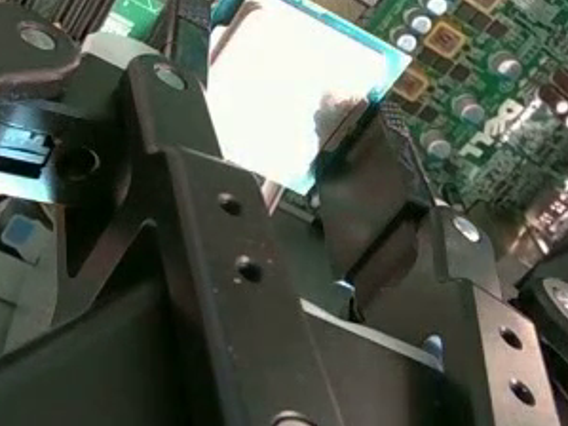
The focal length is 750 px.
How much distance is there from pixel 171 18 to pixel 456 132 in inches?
6.15

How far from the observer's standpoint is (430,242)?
12.2 centimetres

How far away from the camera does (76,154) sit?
10.7 centimetres

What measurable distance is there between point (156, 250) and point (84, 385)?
2.4 centimetres

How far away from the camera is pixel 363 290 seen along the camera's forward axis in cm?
13.1

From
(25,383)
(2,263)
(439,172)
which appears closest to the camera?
(25,383)

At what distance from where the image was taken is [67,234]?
108 millimetres

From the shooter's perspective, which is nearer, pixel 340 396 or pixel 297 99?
pixel 340 396

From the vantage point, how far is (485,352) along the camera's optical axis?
0.309ft

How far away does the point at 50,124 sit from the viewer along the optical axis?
0.102 m

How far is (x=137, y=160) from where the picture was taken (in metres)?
0.097

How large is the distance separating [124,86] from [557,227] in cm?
21.4

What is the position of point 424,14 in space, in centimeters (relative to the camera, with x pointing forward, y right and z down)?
(23.1, 4.3, -6.1)

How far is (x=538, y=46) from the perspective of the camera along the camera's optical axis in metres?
0.247

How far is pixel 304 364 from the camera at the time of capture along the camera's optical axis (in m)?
0.074

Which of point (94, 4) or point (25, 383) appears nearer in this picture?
point (25, 383)

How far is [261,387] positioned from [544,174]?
233 millimetres

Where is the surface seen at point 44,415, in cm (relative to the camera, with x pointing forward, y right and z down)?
(6.3, -2.0, 1.7)

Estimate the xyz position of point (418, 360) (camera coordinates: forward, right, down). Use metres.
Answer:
(0.097, 0.017, 0.018)

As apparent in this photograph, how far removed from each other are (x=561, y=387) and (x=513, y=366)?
30mm

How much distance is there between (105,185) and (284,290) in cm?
4.1

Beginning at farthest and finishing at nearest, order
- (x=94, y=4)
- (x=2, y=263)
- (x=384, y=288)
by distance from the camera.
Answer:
(x=2, y=263), (x=94, y=4), (x=384, y=288)
